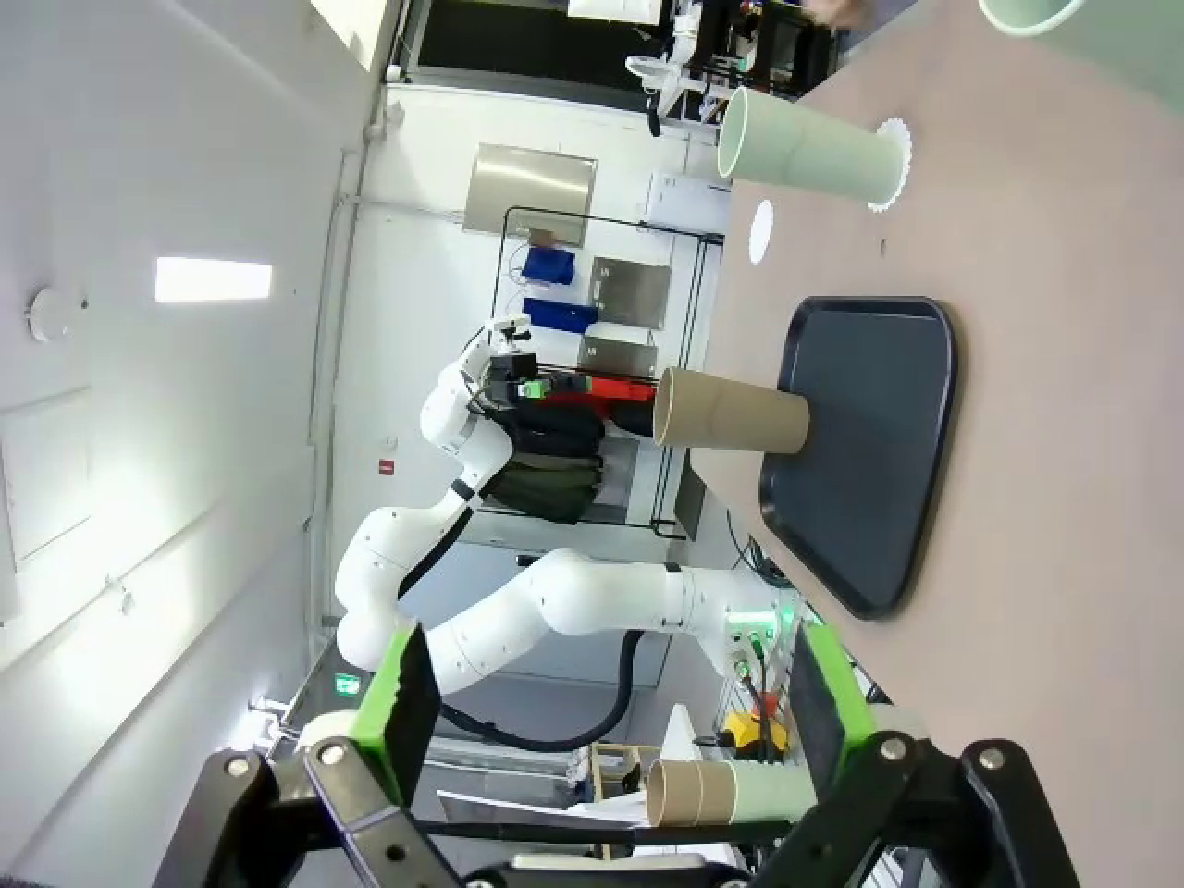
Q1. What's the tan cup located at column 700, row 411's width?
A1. ~70 millimetres.

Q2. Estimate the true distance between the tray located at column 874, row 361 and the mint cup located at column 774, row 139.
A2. ~216 millimetres.

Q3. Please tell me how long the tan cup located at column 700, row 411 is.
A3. ~172 millimetres.

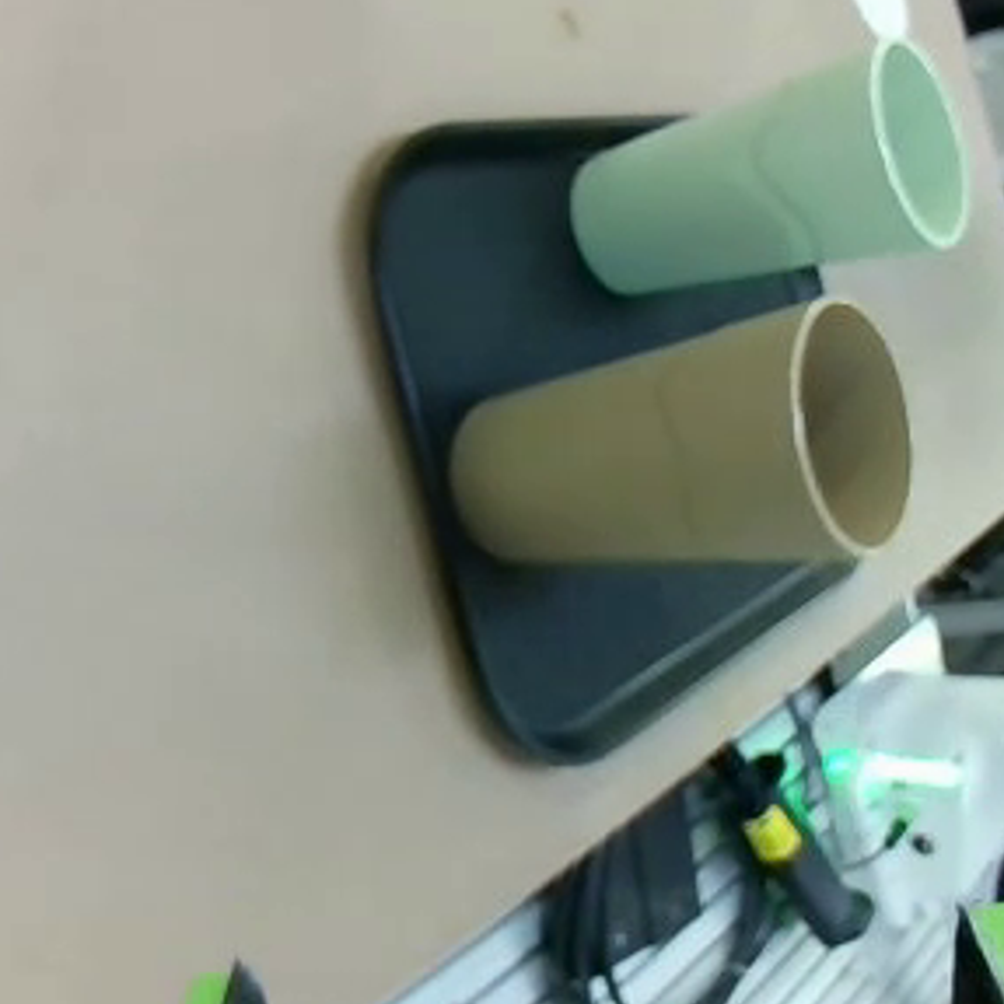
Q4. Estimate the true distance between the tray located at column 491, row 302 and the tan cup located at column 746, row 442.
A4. ~167 millimetres.

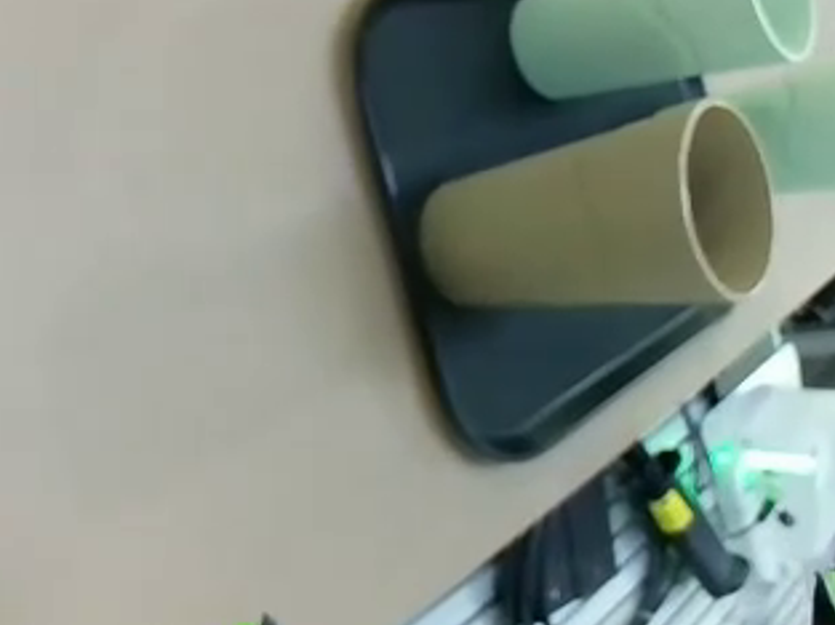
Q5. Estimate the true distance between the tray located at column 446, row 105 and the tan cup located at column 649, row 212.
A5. ~167 millimetres.

